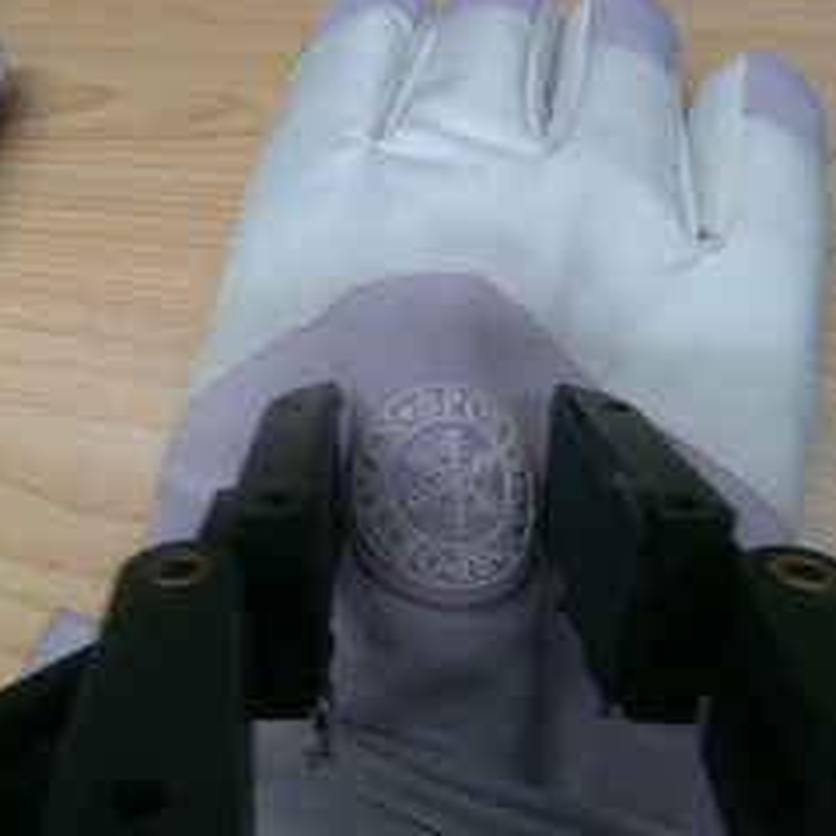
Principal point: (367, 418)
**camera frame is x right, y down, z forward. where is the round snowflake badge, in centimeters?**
[0.9, 0.8, 9.6]

